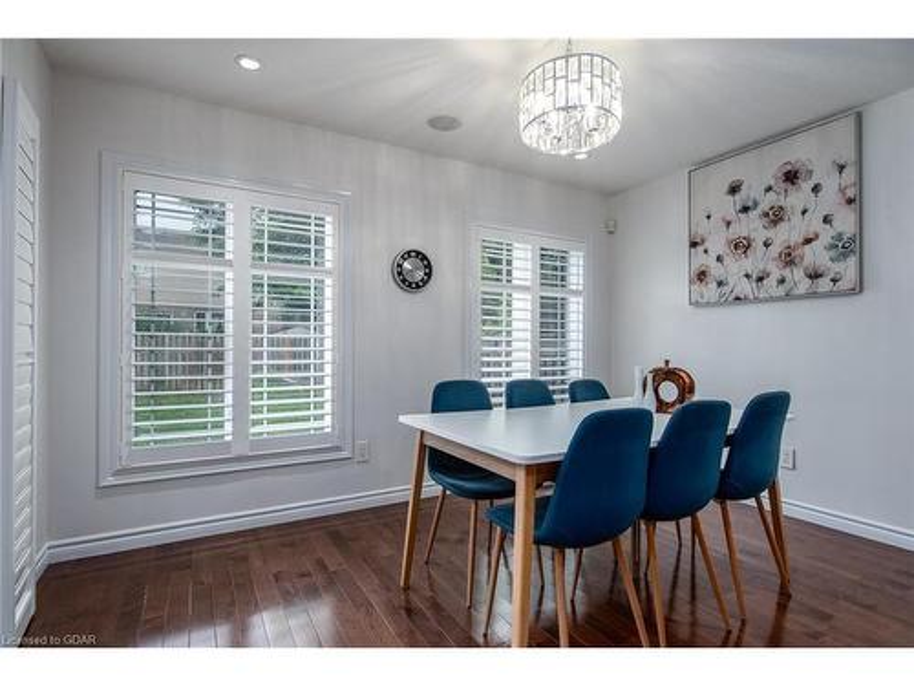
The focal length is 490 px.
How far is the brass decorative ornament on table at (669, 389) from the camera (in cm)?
275.2
